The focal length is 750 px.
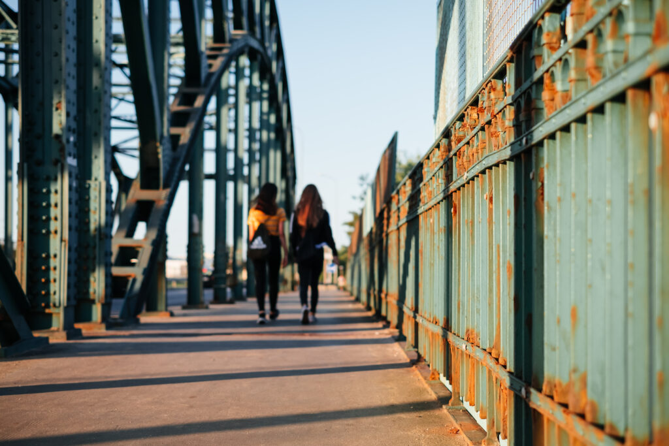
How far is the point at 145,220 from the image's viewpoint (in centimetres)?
994

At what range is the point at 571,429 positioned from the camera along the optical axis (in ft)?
6.24

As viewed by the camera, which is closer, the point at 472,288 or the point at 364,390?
the point at 472,288

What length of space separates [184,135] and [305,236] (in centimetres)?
279

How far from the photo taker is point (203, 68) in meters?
12.0

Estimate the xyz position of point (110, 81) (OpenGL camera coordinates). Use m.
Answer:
(-2.32, 1.46, -7.73)

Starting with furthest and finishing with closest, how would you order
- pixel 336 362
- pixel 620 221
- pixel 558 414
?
pixel 336 362 > pixel 558 414 > pixel 620 221

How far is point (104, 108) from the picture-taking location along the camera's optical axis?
24.7ft

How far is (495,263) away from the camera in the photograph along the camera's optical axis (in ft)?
9.23

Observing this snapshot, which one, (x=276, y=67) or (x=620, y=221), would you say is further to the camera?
(x=276, y=67)

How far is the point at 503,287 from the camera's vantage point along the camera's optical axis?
8.75ft

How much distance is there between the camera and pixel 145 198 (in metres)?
9.55

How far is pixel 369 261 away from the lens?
40.2ft

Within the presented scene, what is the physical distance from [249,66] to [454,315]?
61.1 feet

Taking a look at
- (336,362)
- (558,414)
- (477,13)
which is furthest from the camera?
(336,362)

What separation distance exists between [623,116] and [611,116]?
0.02 m

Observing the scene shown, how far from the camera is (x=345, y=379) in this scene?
465 centimetres

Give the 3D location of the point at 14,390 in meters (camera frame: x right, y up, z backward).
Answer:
(-1.79, -0.94, -4.19)

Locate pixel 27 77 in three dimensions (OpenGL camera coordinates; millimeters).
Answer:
(-2622, 1245, -6398)

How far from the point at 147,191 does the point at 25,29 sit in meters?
3.50

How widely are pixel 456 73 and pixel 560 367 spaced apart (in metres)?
2.52

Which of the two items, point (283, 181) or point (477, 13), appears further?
point (283, 181)

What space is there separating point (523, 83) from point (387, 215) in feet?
19.2
